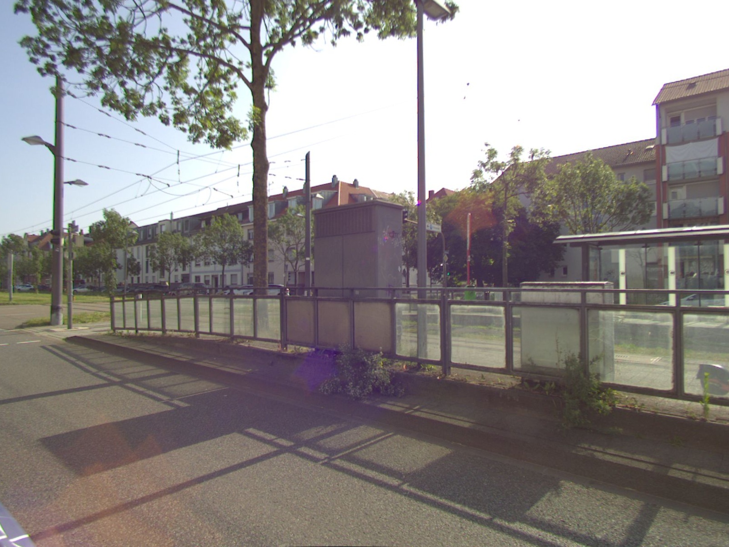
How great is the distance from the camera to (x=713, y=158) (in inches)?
1259

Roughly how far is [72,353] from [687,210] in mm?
37385

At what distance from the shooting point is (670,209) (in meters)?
34.3

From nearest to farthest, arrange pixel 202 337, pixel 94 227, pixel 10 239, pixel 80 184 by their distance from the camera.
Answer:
pixel 202 337, pixel 80 184, pixel 94 227, pixel 10 239

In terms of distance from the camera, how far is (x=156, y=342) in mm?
9403

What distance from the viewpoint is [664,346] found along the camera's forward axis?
392 centimetres

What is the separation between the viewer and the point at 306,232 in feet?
147

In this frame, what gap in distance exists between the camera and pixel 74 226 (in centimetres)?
1408

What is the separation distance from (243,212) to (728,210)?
53.8m

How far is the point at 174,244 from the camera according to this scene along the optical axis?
5849 cm

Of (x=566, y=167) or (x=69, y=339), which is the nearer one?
(x=69, y=339)

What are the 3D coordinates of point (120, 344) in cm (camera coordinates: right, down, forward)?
(-526, 149, 955)

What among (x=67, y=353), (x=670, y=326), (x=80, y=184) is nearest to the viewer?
(x=670, y=326)

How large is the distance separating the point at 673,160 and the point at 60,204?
37.6 metres

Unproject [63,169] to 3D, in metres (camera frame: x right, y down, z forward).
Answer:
(-10.60, -3.54, 15.48)

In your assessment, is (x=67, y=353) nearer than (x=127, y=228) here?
Yes

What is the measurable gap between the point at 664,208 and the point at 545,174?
2296 centimetres

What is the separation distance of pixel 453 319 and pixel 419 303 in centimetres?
49

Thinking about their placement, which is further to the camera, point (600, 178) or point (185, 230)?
point (185, 230)

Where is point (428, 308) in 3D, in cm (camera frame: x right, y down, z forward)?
(74, 40, 537)

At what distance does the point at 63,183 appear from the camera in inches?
610

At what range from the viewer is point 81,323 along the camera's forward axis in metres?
15.7

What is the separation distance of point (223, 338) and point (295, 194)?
5589 centimetres
